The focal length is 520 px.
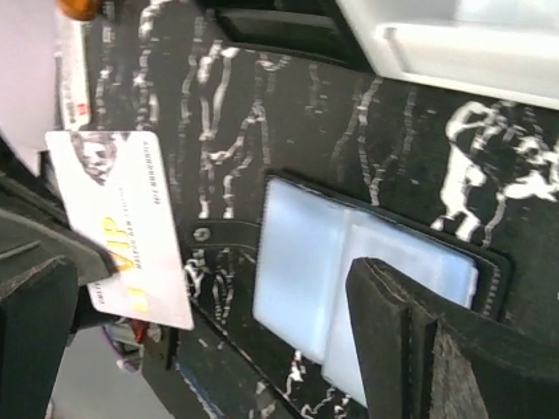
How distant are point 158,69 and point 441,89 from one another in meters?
0.273

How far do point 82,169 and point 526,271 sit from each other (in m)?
0.182

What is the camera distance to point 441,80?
0.669 ft

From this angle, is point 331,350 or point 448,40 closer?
point 448,40

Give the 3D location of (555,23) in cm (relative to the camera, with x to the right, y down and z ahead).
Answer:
(10.1, -6.8, 19.8)

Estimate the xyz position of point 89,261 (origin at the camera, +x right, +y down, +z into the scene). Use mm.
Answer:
(-80, 22, 214)

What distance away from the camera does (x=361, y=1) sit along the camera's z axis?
0.191 metres

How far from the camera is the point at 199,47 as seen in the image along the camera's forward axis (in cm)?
38.6

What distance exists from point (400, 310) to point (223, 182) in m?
0.282

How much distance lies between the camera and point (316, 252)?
29.4 centimetres

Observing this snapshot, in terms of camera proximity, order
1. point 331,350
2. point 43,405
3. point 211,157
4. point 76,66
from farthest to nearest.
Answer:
point 76,66 > point 211,157 > point 331,350 > point 43,405

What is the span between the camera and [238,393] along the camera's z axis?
15.64 inches

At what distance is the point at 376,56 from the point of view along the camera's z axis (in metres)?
0.213

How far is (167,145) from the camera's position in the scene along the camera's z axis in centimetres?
43.8

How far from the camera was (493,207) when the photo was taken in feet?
0.739

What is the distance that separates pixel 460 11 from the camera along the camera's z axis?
0.223 metres

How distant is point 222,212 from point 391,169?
15.7cm

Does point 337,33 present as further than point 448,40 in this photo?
Yes

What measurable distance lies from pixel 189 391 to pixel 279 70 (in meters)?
0.291

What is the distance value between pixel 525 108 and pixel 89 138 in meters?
0.169

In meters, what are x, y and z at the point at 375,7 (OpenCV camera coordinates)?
(0.035, -0.074, 0.194)

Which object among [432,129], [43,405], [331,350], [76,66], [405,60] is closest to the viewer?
[43,405]

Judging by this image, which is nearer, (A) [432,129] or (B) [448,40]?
(B) [448,40]
